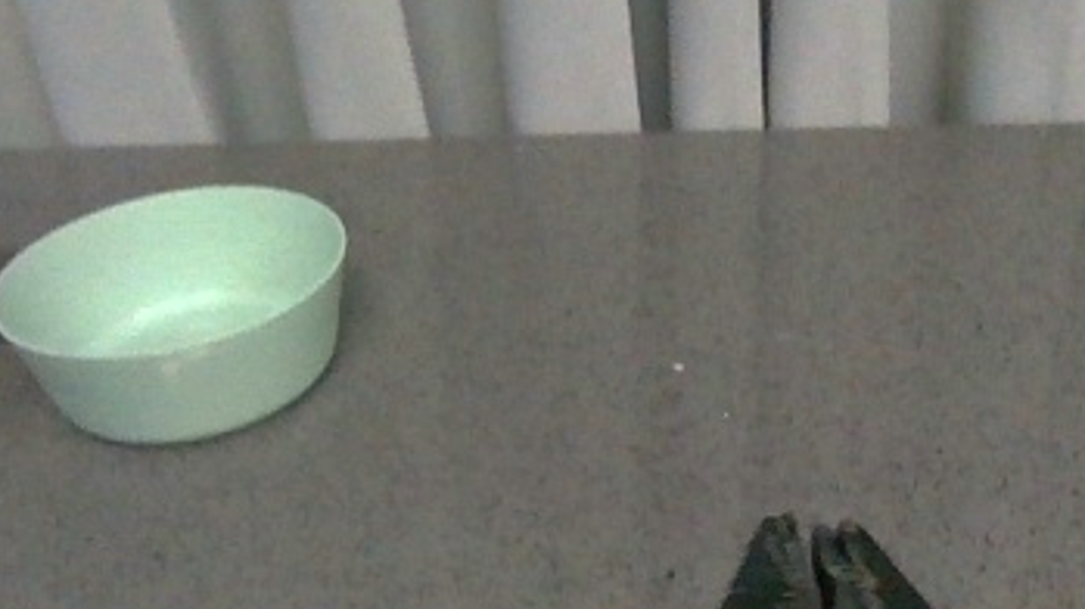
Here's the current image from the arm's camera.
How wide is the green bowl, for grasping purposes? 0.099 metres
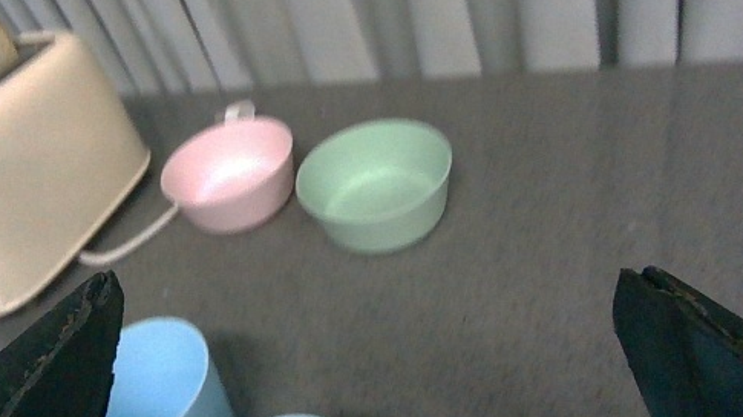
How wide is the pink bowl @ x=227, y=178, for grasping purposes? 0.117 metres
